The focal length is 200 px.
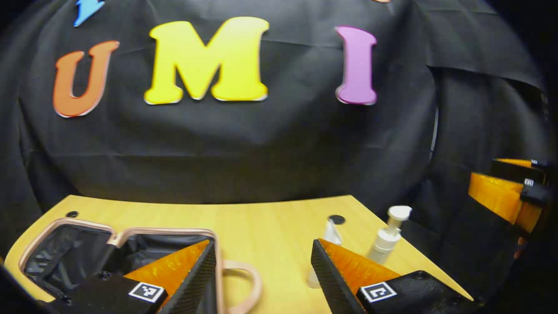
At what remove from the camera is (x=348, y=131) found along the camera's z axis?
0.588m

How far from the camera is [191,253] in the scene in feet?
0.361

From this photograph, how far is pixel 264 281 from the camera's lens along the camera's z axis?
0.964 ft

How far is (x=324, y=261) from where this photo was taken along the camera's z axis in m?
0.109

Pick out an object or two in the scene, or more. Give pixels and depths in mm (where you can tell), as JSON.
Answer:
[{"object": "bench", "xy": [270, 238], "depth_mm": 430}, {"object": "suitcase", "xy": [76, 257]}]

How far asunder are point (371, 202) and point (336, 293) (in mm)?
723

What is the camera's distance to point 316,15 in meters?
0.458

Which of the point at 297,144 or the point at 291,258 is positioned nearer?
the point at 291,258

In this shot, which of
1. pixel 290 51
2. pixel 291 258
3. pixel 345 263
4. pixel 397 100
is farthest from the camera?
pixel 397 100

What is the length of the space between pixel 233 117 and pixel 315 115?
0.230m

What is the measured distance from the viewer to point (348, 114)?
57.0 cm

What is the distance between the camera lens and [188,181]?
20.70 inches

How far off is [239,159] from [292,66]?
1.077ft

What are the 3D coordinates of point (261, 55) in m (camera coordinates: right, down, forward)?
(-0.043, -0.308, 0.463)

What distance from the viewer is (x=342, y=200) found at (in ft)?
2.087

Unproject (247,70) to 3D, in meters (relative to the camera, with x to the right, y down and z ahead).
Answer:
(-0.081, -0.258, 0.468)

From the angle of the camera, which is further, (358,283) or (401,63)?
(401,63)

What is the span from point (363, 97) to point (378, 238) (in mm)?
473
